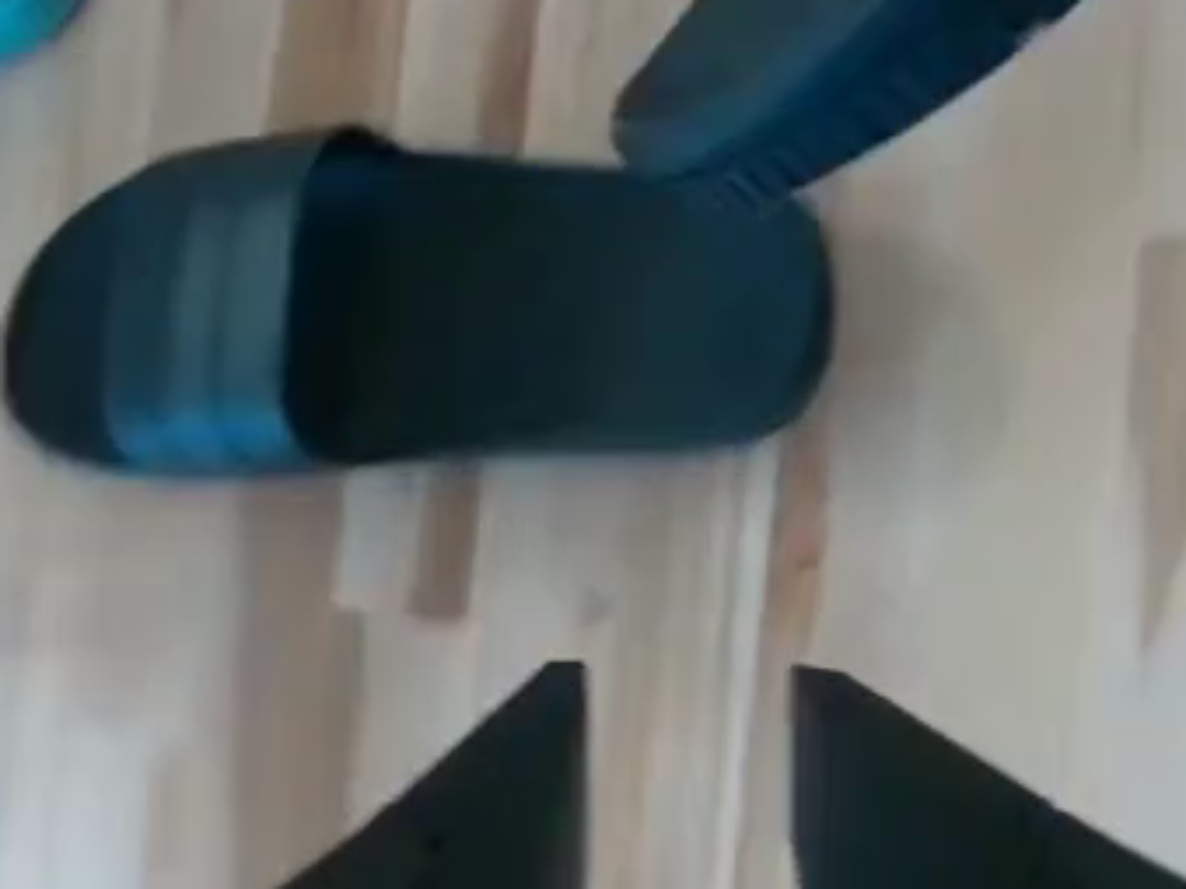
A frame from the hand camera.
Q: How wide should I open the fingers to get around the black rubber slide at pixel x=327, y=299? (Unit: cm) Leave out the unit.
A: 8.9
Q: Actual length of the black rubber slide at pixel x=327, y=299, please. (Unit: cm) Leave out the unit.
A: 25.7
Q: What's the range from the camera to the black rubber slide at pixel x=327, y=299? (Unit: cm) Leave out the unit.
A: 32.1
